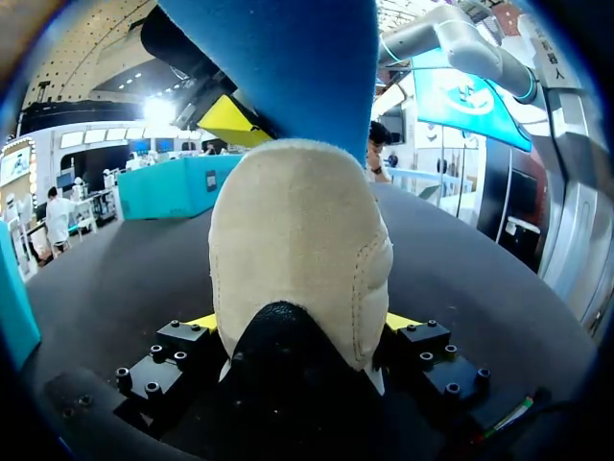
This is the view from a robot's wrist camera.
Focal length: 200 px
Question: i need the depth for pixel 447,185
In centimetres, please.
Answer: 228.5 centimetres

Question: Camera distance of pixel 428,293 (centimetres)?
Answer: 16.8 centimetres

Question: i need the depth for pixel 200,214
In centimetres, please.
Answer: 43.7 centimetres

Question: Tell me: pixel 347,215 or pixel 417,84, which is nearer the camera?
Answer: Pixel 347,215

